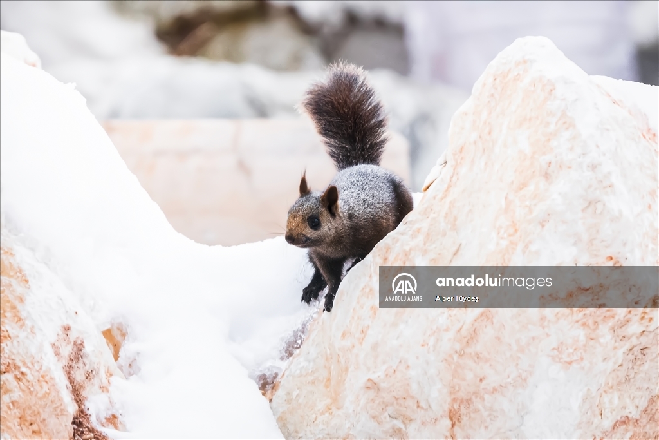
Query: Looking at this photo, what's the depth of the squirrel at [352, 186]? Answer in mm.
Result: 849 mm.
Query: Let's figure out how wide the squirrel at [352, 186] is. Answer in mm.
Result: 103 mm.
